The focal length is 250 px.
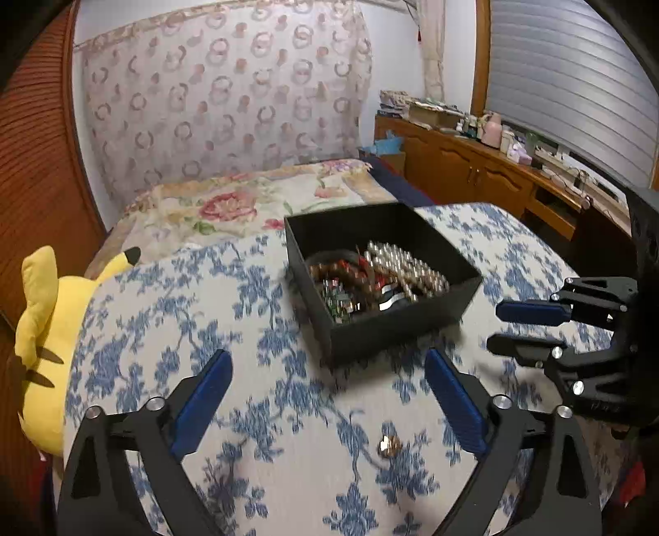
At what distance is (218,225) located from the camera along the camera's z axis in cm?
85.3

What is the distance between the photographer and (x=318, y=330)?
18.4cm

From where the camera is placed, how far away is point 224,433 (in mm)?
138

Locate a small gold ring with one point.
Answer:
(389, 445)

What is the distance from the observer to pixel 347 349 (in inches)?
6.41

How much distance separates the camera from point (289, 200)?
39.93 inches

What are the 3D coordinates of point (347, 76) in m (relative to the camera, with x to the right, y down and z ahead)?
(0.149, -1.648, 1.550)

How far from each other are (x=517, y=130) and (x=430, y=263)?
181.7cm

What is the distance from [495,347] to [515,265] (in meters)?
0.208

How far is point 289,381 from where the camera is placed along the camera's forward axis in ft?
0.561

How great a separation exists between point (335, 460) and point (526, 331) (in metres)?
0.218

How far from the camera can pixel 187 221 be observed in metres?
0.883

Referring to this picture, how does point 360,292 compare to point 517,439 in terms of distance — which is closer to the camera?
point 517,439

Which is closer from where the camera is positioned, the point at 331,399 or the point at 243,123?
the point at 331,399

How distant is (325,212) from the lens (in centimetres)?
23.4

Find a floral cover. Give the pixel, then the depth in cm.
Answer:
(230, 202), 100.7 cm

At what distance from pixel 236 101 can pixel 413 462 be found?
2.092m

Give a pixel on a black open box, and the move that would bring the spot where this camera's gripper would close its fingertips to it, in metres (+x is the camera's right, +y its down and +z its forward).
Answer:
[395,330], offset (0.046, 0.000, 0.038)

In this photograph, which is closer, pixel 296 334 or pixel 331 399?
pixel 331 399

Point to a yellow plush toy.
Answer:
(41,330)

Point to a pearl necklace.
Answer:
[405,265]

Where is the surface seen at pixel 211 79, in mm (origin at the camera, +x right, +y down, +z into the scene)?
(-850, -1447, 1246)
